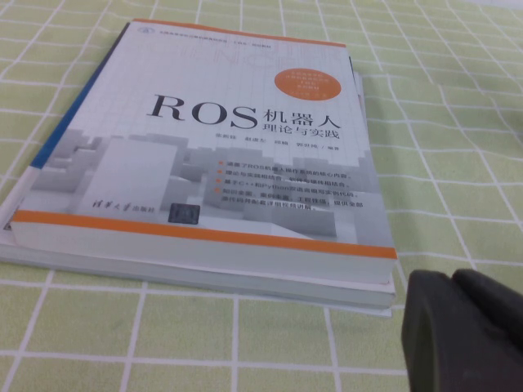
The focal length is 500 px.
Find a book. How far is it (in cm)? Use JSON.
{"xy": [221, 163], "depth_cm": 30.5}
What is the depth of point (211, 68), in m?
0.400
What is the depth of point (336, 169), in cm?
30.7
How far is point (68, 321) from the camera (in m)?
0.259
